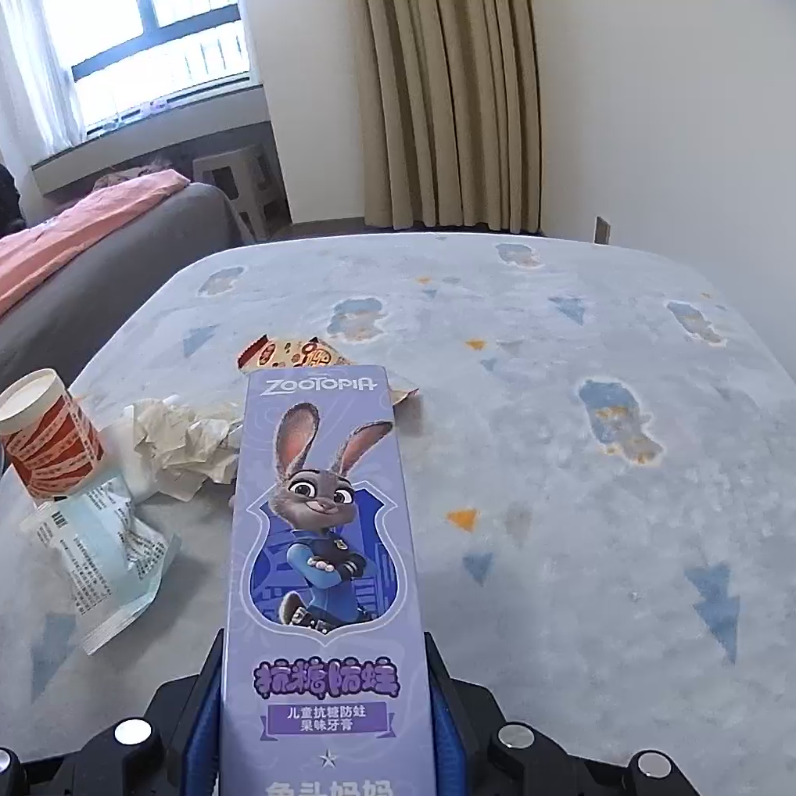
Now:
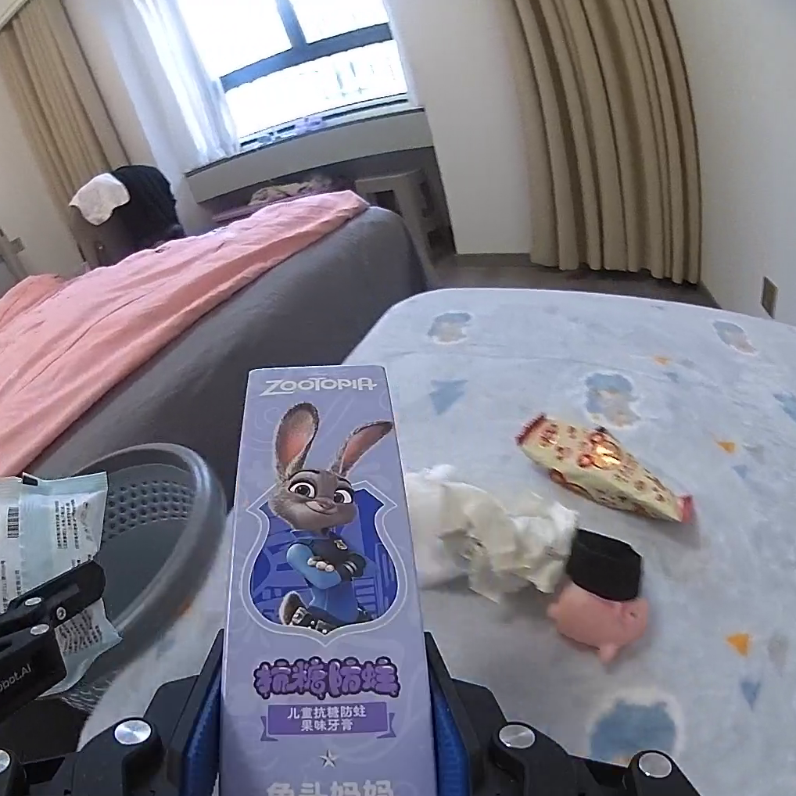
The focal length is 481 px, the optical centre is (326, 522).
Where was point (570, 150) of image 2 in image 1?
[406, 115]
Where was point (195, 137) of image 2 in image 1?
[42, 129]
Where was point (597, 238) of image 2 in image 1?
[431, 198]
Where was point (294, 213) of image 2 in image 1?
[114, 196]
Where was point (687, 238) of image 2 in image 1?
[526, 190]
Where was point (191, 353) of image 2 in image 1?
[2, 339]
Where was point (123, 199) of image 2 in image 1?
out of view
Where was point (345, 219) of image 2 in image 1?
[162, 197]
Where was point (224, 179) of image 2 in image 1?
[68, 169]
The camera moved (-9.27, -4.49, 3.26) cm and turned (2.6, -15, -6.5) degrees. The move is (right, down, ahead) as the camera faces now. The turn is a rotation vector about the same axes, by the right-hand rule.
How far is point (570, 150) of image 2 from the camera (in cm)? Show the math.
Same point in image 1: (406, 115)
Lens distortion: too large to triangulate
Estimated depth ≈ 116.4 cm
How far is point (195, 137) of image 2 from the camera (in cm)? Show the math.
Same point in image 1: (42, 129)
Lens distortion: too large to triangulate
Estimated depth ≈ 198.3 cm
